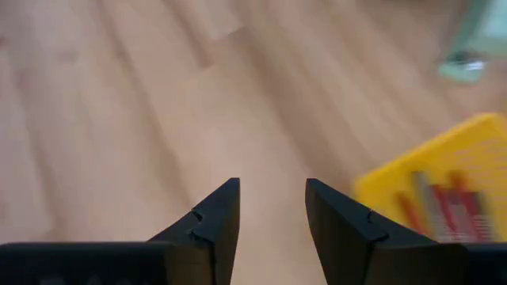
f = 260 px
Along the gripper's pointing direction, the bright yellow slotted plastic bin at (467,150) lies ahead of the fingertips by 0.096 m.
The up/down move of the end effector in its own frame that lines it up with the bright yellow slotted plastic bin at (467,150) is 0.021 m down.
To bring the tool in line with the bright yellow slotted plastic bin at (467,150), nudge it right.
